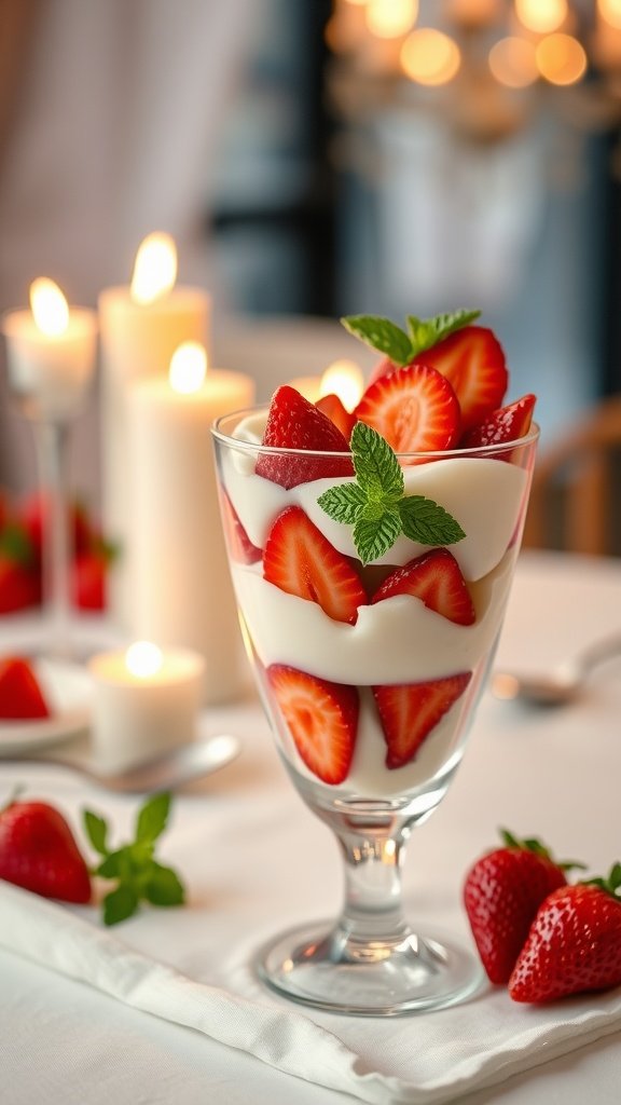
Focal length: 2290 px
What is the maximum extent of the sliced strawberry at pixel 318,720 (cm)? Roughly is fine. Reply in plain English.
My estimate is 4 cm.
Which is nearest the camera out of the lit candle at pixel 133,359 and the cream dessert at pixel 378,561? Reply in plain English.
Looks like the cream dessert.
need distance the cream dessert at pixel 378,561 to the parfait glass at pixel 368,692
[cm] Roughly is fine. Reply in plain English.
About 4 cm apart.
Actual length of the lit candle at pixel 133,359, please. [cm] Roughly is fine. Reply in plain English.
About 18 cm.
